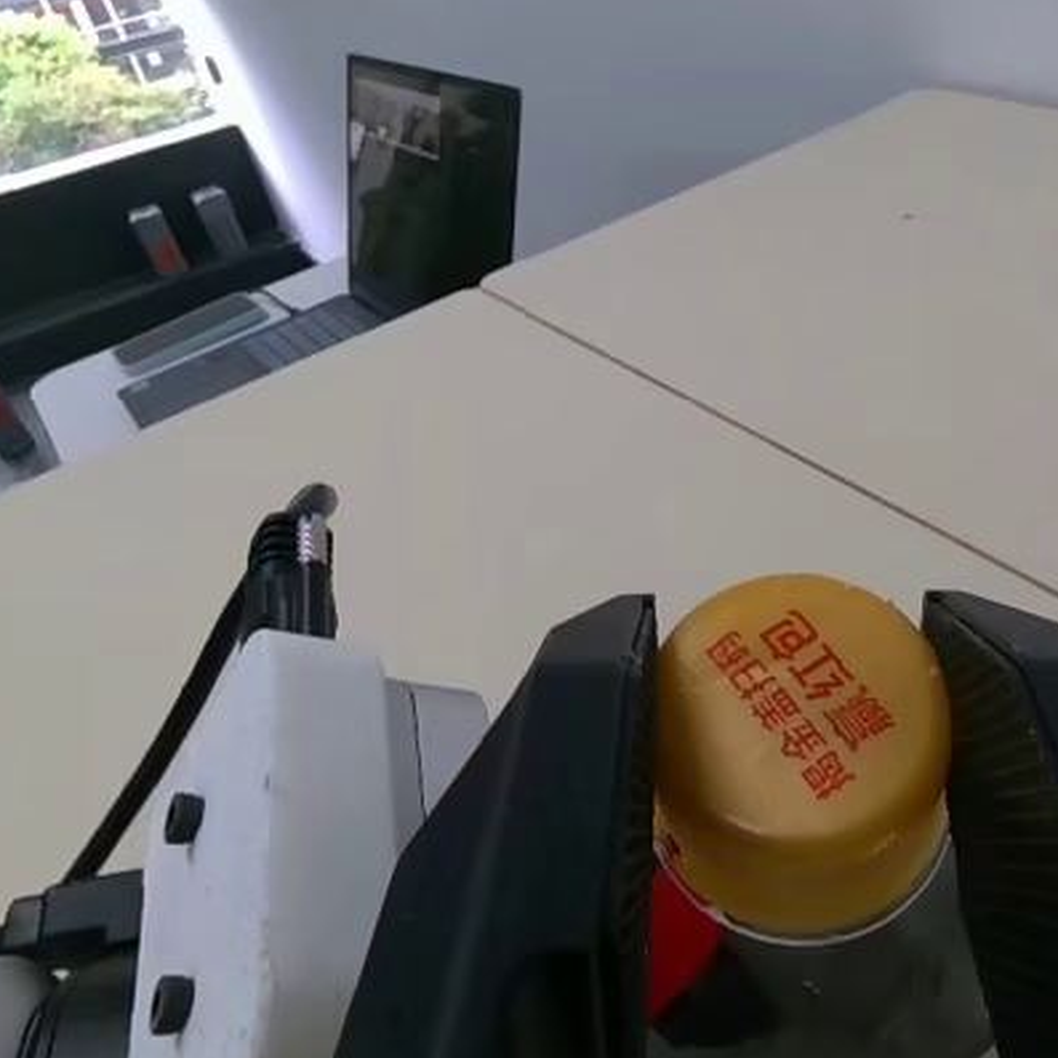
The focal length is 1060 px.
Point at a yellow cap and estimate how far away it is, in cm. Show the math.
Position in the image: (806, 712)
Opposite edges: (802, 576), (802, 934)
Apparent size = 934 - 576 = 358 px
Physical size ~ 3.1 cm
Distance from the camera = focal length * physical size / apparent size = 1060 * 3.1 / 358 = 9.2 cm
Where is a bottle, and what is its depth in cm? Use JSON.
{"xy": [816, 928], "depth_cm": 9.1}
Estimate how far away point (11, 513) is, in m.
0.506
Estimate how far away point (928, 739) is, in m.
0.084
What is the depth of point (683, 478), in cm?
41.9
